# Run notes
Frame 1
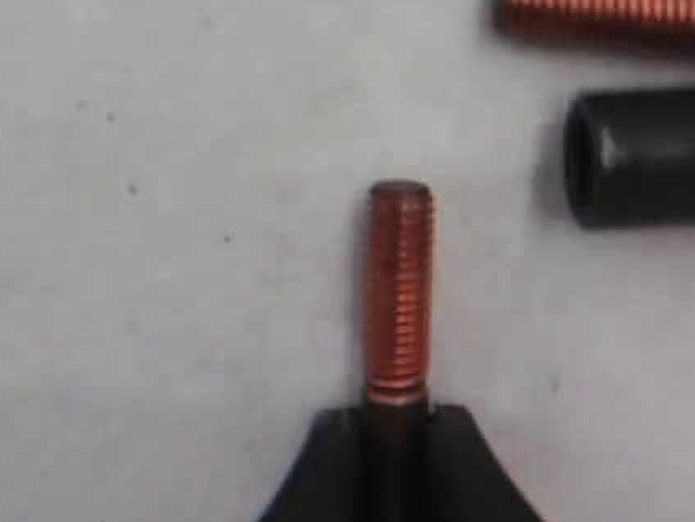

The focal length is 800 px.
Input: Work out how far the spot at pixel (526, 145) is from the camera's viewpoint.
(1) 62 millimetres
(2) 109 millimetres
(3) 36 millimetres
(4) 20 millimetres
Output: (2) 109 millimetres
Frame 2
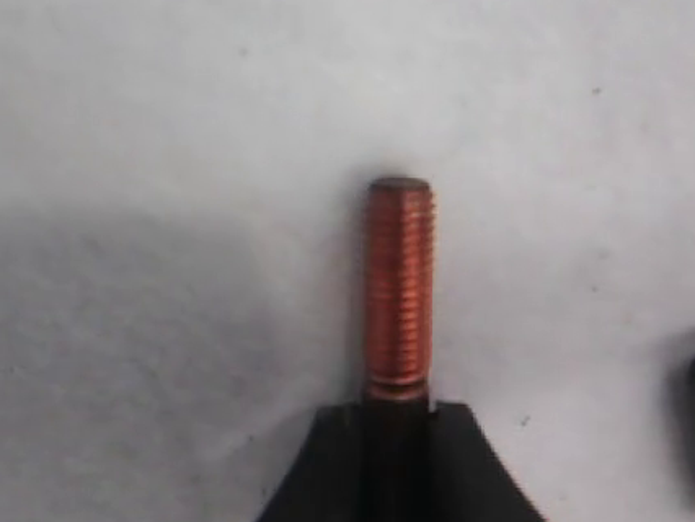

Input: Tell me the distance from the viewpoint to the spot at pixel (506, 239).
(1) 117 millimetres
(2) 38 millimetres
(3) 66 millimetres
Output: (1) 117 millimetres
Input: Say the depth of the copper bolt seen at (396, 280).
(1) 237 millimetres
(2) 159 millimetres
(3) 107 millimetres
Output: (3) 107 millimetres
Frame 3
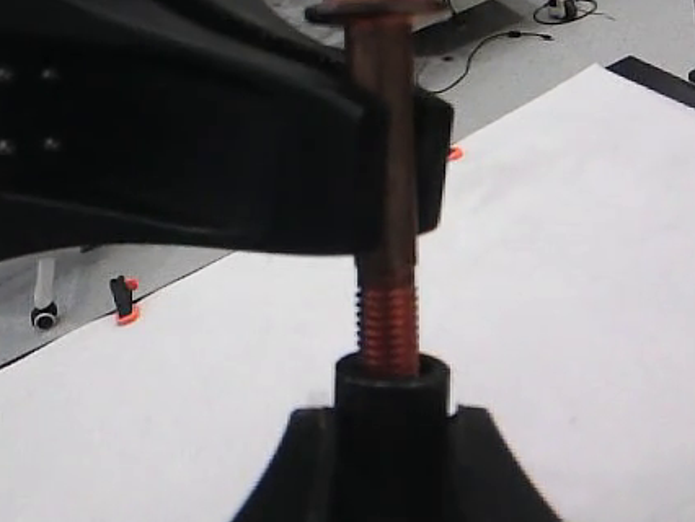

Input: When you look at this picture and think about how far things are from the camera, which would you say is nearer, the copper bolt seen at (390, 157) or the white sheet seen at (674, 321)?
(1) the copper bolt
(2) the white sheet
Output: (1) the copper bolt
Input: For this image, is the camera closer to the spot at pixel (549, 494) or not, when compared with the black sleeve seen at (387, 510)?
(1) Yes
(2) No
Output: (2) No
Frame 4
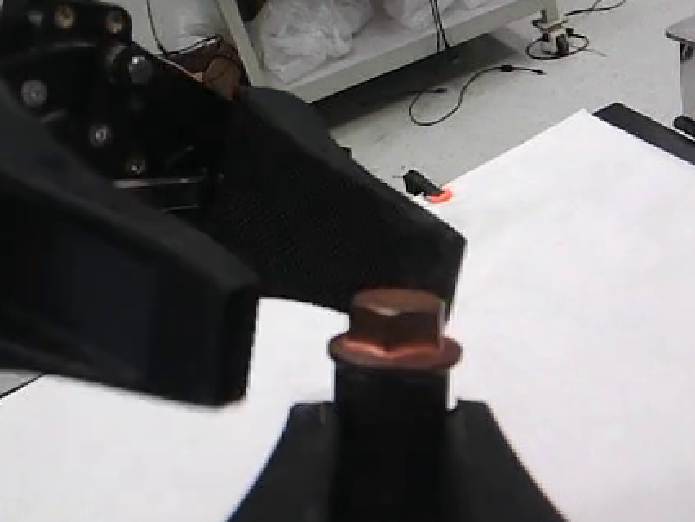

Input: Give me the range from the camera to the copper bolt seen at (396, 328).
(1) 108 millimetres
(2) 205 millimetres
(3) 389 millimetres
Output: (1) 108 millimetres
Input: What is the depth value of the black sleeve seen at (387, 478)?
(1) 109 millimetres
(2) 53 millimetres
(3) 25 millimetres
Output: (1) 109 millimetres
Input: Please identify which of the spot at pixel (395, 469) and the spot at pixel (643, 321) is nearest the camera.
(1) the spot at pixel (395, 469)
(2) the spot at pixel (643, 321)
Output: (1) the spot at pixel (395, 469)
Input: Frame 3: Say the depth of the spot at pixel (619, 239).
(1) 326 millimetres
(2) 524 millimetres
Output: (2) 524 millimetres
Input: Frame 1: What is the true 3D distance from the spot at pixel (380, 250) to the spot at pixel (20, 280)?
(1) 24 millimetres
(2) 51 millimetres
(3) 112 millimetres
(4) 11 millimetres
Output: (2) 51 millimetres
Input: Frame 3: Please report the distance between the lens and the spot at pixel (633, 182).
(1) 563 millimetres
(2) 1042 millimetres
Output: (1) 563 millimetres
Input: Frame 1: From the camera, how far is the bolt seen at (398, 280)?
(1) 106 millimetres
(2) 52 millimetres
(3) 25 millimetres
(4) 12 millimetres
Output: (1) 106 millimetres
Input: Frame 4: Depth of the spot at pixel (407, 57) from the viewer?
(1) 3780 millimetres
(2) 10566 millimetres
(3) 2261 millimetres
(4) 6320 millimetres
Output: (3) 2261 millimetres
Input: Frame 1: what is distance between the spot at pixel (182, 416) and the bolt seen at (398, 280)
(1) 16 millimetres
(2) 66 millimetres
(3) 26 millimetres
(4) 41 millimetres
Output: (4) 41 millimetres
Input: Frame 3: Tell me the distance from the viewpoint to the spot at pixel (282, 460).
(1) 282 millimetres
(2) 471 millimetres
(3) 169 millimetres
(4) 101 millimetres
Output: (4) 101 millimetres
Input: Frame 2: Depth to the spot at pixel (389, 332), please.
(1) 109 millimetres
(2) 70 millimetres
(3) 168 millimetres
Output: (1) 109 millimetres
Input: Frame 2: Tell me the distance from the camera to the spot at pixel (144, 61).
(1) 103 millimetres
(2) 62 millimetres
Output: (1) 103 millimetres
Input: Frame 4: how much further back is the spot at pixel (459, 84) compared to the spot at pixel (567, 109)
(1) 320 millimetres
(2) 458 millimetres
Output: (1) 320 millimetres
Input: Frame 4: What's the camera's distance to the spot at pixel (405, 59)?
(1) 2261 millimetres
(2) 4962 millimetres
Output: (1) 2261 millimetres
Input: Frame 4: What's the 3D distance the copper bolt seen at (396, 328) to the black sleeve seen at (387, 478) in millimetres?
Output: 20 millimetres
